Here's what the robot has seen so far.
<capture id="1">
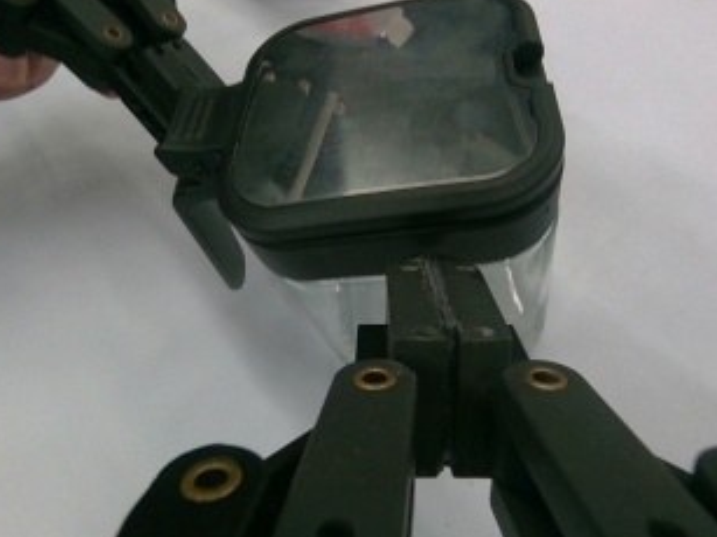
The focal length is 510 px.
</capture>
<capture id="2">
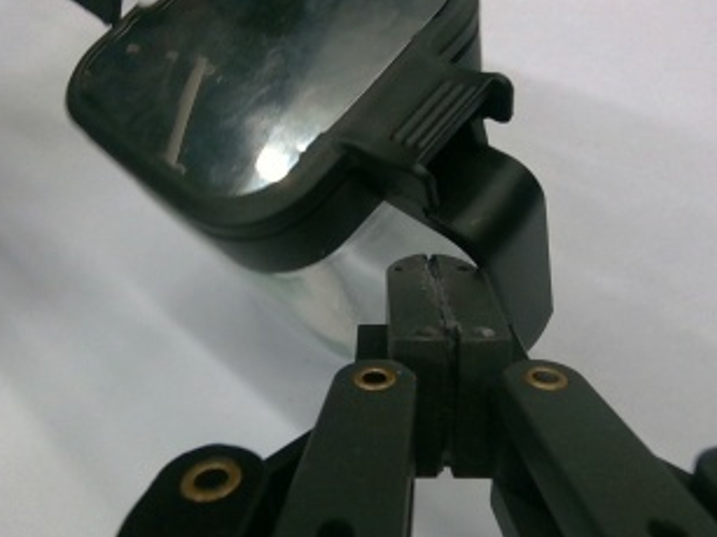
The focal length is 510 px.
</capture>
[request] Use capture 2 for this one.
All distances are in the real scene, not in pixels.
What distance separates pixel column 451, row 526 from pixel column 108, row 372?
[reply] Approximately 13.0 cm
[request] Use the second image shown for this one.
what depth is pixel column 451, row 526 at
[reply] Approximately 13.1 cm
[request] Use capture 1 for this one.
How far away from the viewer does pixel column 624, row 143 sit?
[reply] Approximately 19.7 cm
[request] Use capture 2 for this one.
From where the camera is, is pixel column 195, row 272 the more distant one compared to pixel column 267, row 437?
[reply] Yes
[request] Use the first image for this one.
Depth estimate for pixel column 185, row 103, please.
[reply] Approximately 14.8 cm
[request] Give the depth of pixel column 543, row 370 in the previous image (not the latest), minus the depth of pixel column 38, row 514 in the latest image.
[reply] -9.7 cm
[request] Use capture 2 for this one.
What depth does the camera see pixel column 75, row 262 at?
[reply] Approximately 21.6 cm
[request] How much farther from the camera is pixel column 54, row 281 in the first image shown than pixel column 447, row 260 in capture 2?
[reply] 13.6 cm
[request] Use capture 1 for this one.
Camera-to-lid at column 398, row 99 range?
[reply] Approximately 12.1 cm
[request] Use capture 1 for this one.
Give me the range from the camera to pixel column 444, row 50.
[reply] Approximately 12.4 cm
